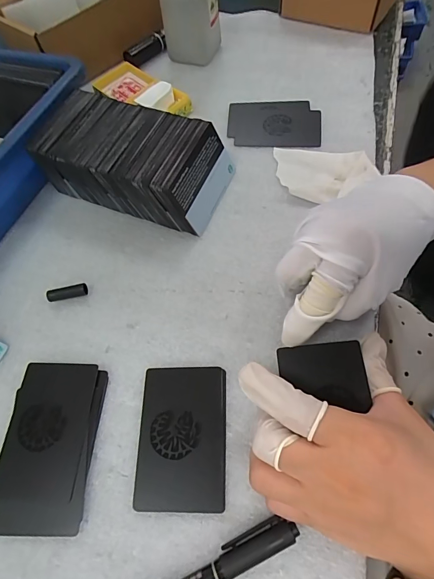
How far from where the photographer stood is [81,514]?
212mm

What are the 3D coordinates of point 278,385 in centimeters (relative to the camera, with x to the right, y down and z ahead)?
(3.4, 5.2, 19.2)

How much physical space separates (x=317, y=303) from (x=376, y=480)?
98 mm

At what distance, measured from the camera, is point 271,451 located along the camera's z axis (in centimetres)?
17.9

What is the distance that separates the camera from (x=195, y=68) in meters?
0.418

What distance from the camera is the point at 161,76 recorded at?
0.415 m

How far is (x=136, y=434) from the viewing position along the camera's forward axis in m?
0.232

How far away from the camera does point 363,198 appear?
23.4 centimetres

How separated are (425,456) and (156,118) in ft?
1.015

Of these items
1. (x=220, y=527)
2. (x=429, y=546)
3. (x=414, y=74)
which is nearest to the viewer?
(x=429, y=546)

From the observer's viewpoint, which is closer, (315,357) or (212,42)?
(315,357)

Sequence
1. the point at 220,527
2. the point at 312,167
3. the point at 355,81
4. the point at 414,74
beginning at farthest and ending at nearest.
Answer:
the point at 414,74
the point at 355,81
the point at 312,167
the point at 220,527

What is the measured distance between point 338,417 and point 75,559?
17.0 centimetres

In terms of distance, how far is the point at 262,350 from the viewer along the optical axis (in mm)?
254

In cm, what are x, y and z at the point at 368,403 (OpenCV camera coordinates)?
(9.3, 7.0, 21.5)

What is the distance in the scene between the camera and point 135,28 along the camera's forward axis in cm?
42.1

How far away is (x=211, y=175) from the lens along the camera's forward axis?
1.032 feet

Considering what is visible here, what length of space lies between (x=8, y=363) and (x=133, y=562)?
6.28 inches

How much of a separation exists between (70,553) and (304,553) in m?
0.133

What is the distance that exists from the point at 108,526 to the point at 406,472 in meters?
0.169

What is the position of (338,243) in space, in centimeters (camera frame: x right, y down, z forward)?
(7.2, -2.8, 20.9)

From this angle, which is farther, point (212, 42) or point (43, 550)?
point (212, 42)

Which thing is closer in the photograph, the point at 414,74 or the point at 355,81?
the point at 355,81
